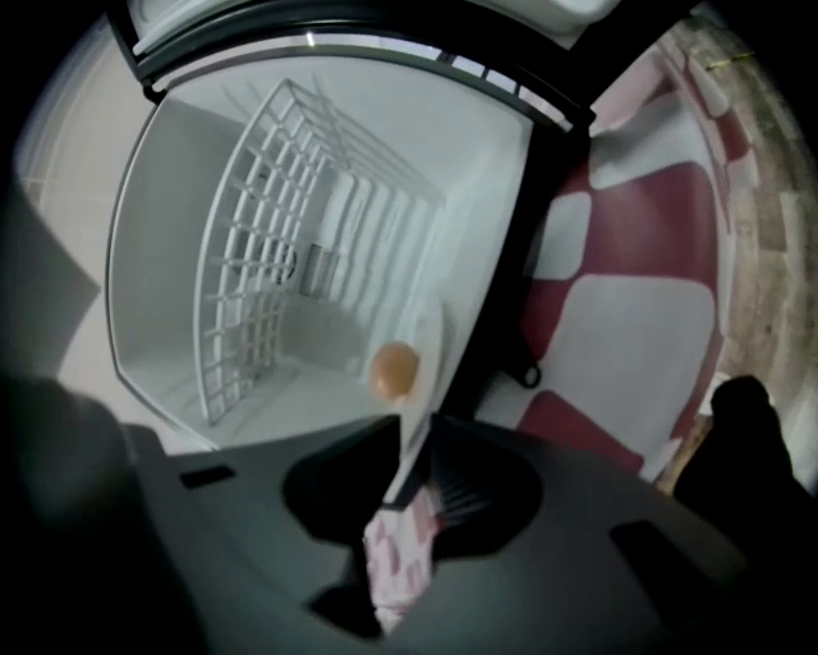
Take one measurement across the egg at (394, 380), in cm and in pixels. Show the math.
True size ≈ 5.0 cm
Endpoints: (394, 342), (394, 401)
Size in pixels = 401 − 342 = 59 px
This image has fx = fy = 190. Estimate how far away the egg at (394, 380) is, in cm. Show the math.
Depth = focal length × true size ÷ size in pixels = 190 × 5.0 ÷ 59 = 16.1 cm
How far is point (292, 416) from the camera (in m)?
0.204
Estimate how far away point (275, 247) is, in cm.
26.8
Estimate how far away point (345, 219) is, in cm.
28.1
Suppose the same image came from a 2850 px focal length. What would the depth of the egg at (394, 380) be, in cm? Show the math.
Depth = focal length × true size ÷ size in pixels = 2850 × 5.0 ÷ 59 = 241.5 cm
